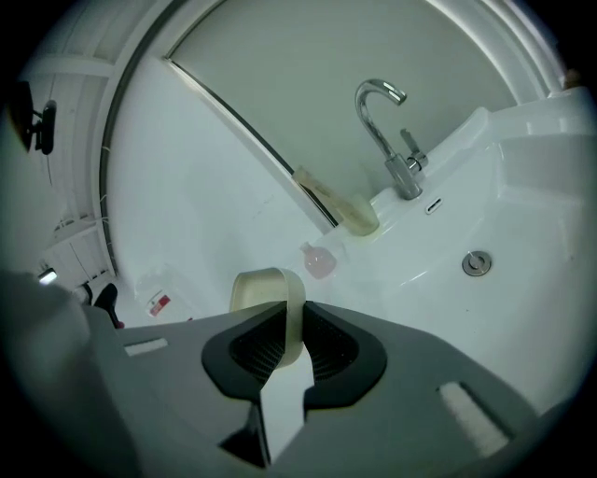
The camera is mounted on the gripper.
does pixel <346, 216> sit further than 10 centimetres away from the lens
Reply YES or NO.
YES
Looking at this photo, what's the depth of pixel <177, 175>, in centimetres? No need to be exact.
46 centimetres
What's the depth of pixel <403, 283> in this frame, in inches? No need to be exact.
8 inches
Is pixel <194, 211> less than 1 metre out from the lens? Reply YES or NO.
YES
